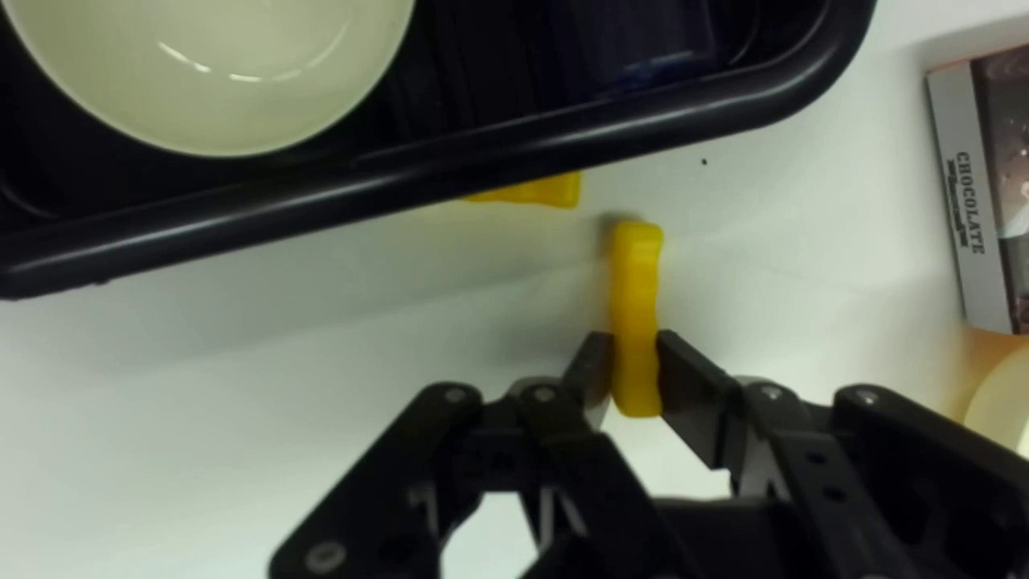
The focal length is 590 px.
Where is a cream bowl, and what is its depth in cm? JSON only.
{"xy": [218, 72], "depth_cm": 14.4}
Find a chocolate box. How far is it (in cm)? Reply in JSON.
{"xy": [989, 200], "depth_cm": 15.2}
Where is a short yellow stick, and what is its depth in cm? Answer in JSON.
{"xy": [635, 290], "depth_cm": 15.7}
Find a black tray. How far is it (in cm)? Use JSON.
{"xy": [451, 170], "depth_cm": 13.2}
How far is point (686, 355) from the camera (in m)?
0.147
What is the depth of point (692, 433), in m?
0.136
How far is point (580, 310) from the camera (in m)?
0.166
